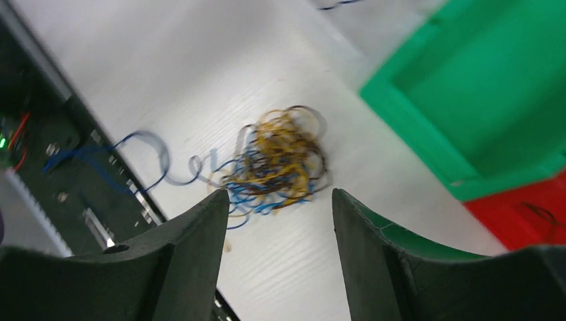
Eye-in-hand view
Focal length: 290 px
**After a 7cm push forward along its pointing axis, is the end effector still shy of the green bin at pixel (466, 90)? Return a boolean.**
true

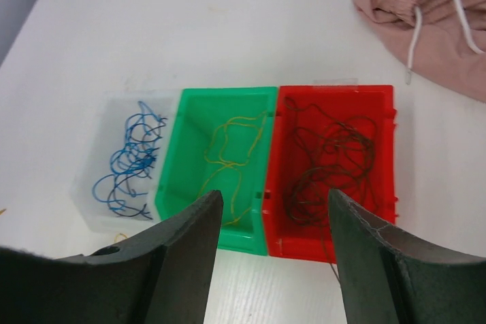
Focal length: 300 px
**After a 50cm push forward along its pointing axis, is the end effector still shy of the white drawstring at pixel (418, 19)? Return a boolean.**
false

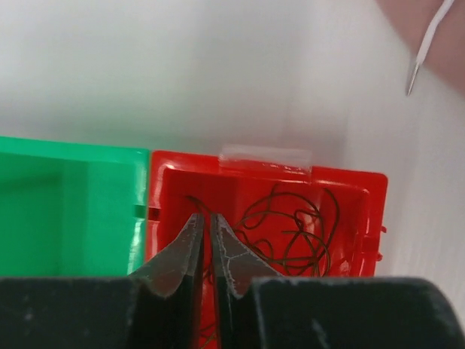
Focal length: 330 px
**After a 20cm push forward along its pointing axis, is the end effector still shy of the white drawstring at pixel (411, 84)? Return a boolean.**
false

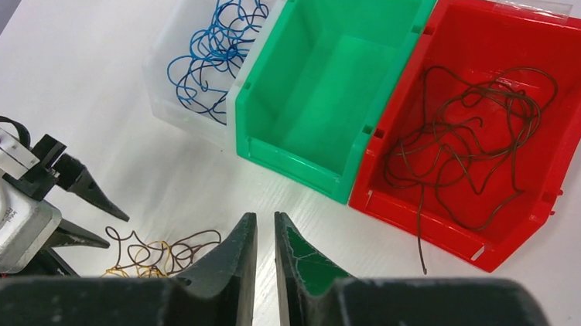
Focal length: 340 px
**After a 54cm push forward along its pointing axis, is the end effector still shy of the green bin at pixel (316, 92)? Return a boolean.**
false

